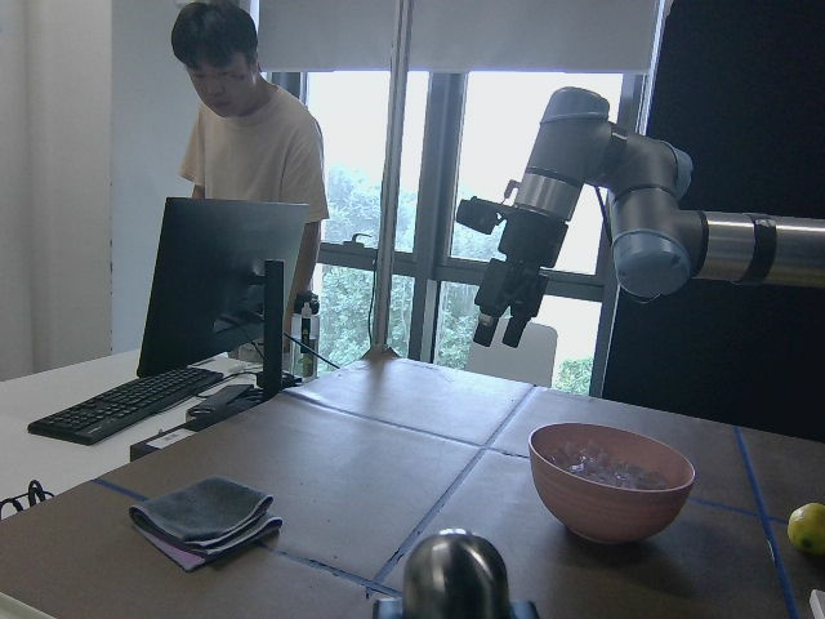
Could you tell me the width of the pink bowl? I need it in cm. Roughly 16.8 cm.
